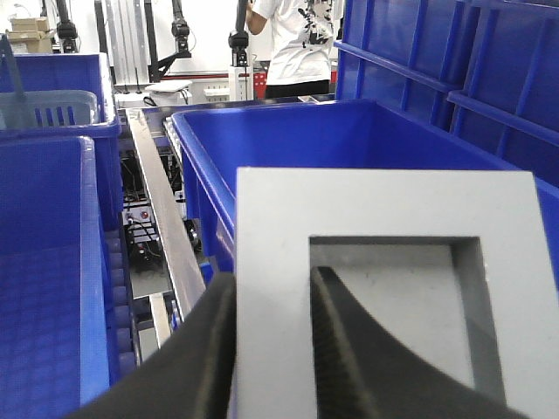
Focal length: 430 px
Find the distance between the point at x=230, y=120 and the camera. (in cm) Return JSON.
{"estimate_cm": 63.1}
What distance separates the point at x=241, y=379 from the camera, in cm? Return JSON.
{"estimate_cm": 10.4}
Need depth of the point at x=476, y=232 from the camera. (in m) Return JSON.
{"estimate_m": 0.120}
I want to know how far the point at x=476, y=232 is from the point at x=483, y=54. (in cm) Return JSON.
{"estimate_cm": 69.3}
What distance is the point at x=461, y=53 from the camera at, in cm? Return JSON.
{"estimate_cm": 76.5}
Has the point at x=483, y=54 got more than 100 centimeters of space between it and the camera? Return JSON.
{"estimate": false}
